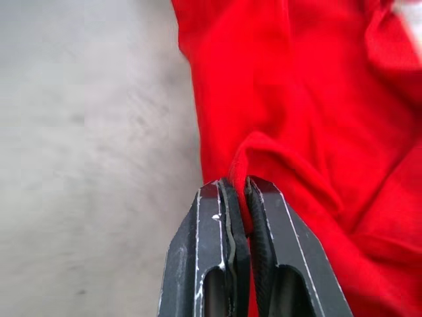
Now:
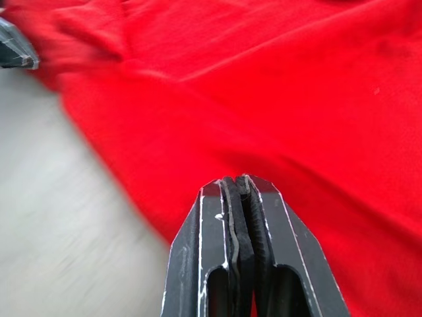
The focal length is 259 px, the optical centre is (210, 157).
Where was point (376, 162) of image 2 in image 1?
hidden
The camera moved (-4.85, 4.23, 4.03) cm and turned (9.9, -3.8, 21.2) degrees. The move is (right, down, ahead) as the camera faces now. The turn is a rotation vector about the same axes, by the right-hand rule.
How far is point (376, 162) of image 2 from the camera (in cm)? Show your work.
Same point in image 1: hidden, so can't triangulate
Depth ≈ 10.7 cm
